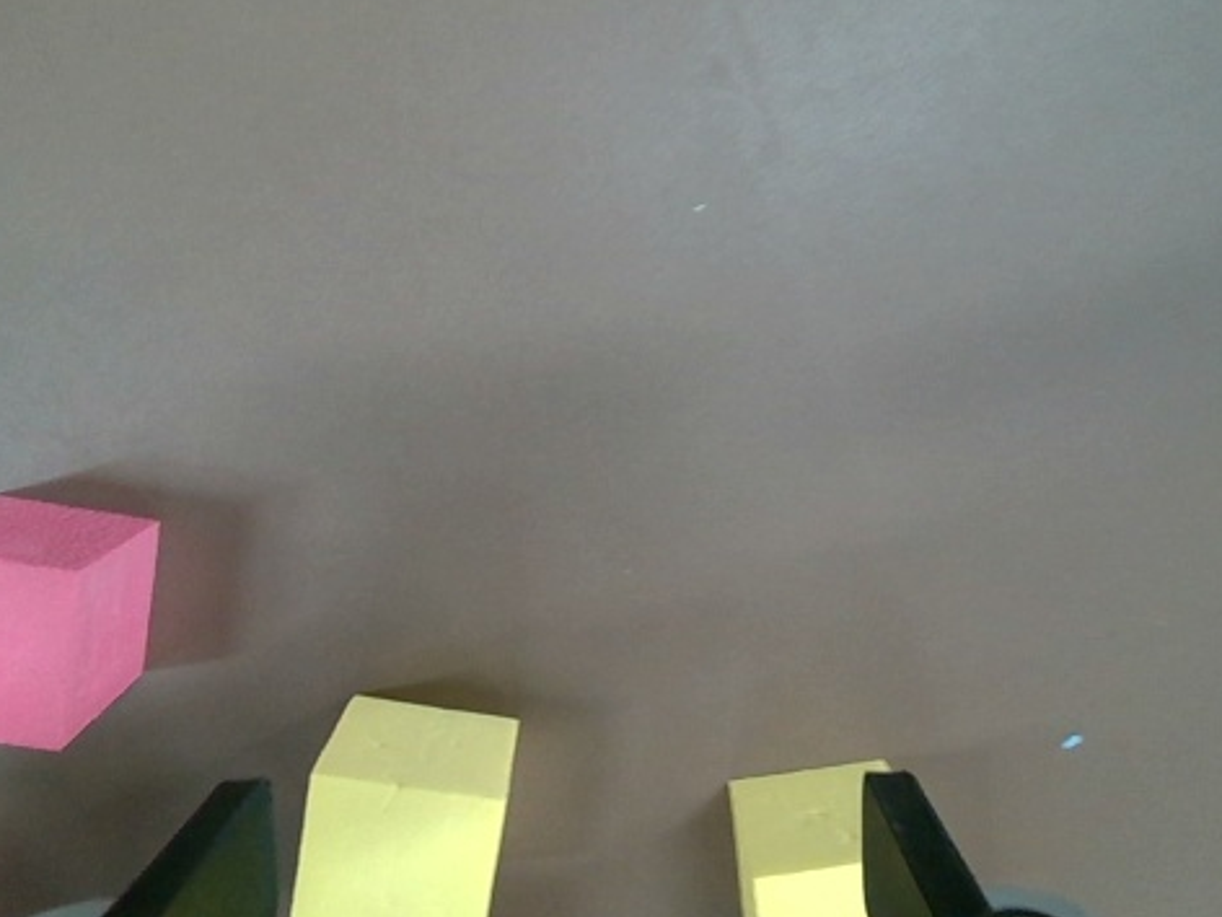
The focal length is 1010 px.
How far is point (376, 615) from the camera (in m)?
0.365
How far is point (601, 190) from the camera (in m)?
0.342
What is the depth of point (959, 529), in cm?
36.7
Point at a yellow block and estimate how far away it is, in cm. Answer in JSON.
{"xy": [407, 793], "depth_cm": 31.5}
